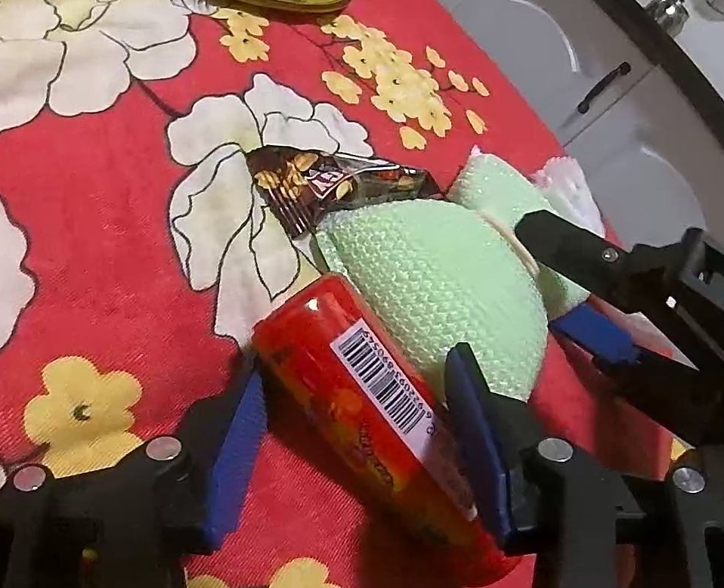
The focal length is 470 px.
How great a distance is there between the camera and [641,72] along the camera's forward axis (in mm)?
612

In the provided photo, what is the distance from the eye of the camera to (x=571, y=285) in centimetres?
17.4

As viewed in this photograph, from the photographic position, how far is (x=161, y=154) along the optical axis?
0.12 meters

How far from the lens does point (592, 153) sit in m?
0.72

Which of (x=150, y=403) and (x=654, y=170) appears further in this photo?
(x=654, y=170)

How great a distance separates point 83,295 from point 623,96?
82.0 cm

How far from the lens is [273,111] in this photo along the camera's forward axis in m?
0.16

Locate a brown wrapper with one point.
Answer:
(332,187)

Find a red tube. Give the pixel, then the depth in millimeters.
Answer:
(378,422), 102 millimeters

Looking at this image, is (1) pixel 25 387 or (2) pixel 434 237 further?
(2) pixel 434 237

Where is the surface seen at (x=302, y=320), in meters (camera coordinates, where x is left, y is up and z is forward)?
(0.013, -0.006, 0.099)

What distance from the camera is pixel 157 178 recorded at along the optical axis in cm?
12.1

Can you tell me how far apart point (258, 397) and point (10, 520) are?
60mm

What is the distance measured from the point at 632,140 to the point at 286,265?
2.450 feet

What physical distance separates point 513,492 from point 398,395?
0.04 meters

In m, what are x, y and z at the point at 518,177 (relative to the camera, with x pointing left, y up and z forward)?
(-0.070, 0.051, 0.194)

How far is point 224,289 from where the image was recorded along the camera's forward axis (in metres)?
0.12

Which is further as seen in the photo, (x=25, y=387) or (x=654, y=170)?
(x=654, y=170)

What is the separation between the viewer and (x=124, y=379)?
93 millimetres
